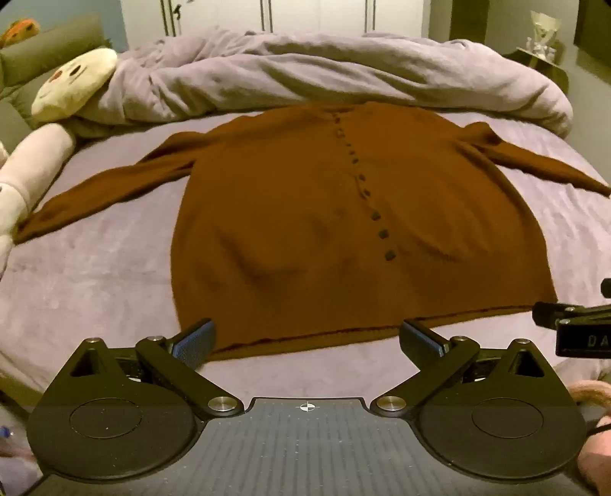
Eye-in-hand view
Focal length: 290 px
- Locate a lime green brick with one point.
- I can't tell, because I don't see any lime green brick.
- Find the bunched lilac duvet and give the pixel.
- (324, 68)
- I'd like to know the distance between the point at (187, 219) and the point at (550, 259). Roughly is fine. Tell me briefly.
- About 47 cm.
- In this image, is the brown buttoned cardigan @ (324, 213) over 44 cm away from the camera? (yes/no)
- no
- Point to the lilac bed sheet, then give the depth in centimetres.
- (95, 274), 29 cm
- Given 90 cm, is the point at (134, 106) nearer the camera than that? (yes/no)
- yes
